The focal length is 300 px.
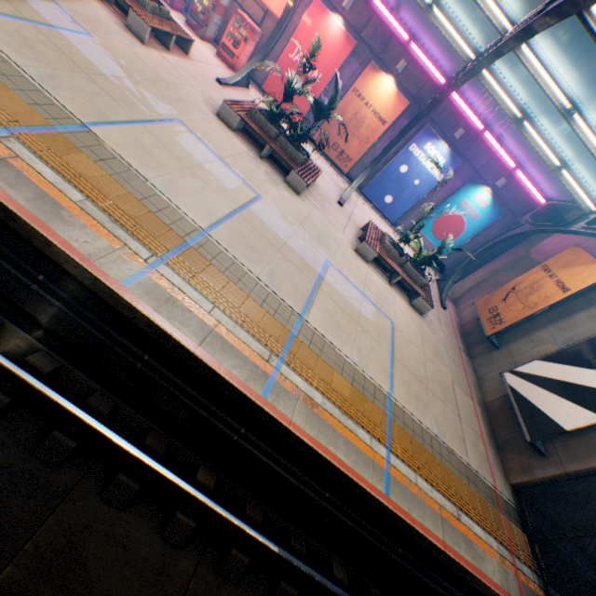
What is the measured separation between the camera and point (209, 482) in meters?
4.76

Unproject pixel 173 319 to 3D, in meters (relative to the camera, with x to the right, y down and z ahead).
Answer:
(-1.99, 0.35, 4.76)

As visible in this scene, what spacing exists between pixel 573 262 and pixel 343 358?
10.8 meters

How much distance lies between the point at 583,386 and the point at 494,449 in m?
3.18

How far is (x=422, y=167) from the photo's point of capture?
610 inches

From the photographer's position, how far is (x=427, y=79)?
13727 millimetres

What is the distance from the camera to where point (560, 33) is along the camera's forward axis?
25.7 m

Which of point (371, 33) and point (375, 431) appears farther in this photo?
point (371, 33)

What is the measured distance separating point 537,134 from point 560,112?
311 centimetres

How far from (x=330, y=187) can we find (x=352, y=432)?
38.0 feet

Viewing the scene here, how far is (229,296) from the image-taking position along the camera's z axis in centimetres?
584

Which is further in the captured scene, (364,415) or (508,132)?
(508,132)

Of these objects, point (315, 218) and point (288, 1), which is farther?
point (288, 1)

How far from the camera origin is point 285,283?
7.29 m

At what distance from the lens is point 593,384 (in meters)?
8.06

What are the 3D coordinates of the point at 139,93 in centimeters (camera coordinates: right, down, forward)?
(-423, -544, 794)

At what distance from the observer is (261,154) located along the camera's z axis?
11062 millimetres

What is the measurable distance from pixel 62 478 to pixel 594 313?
14883 mm

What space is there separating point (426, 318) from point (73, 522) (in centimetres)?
1216

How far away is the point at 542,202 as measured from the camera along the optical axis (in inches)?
555

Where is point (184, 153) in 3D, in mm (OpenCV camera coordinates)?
(-2929, -3749, 7715)

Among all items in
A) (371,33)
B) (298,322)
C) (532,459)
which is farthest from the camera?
(371,33)

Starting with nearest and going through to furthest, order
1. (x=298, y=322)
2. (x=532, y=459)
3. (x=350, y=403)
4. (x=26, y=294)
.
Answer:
(x=26, y=294), (x=350, y=403), (x=298, y=322), (x=532, y=459)
